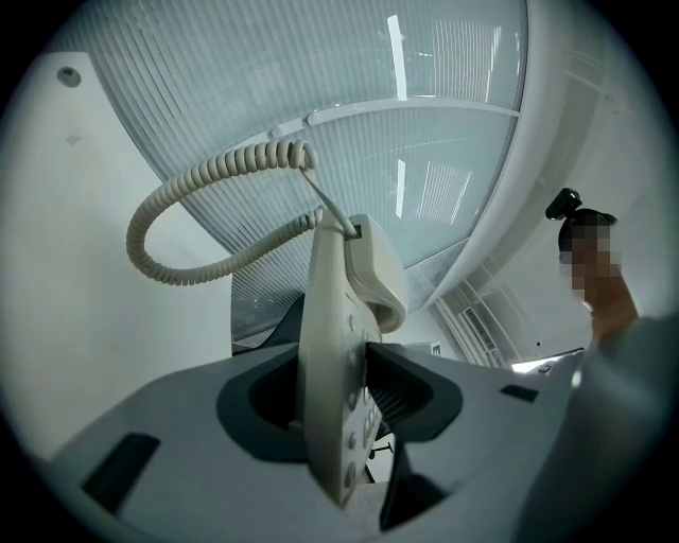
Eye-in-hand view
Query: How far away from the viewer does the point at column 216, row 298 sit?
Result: Roughly 36.6 cm.
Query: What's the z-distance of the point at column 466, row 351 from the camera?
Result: The depth is 212.4 cm.
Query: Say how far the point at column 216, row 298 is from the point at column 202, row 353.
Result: Roughly 15.7 cm.
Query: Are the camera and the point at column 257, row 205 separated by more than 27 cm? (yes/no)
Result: Yes.
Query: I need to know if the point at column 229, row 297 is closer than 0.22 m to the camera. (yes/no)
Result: No.
